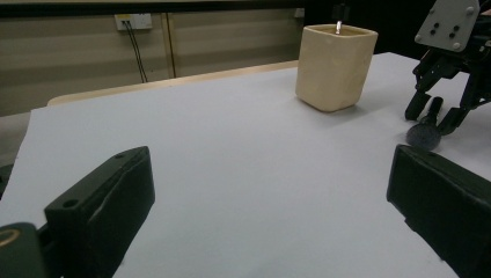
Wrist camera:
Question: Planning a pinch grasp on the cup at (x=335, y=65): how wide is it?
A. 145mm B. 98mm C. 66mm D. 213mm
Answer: B

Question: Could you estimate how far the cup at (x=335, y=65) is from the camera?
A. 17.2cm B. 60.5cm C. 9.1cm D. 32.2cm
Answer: D

